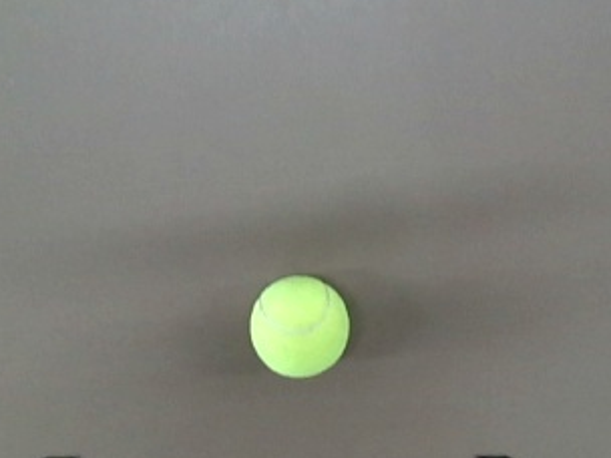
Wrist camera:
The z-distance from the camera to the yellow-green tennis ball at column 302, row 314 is 49.2cm.
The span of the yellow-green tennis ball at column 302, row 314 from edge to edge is 6.3cm.
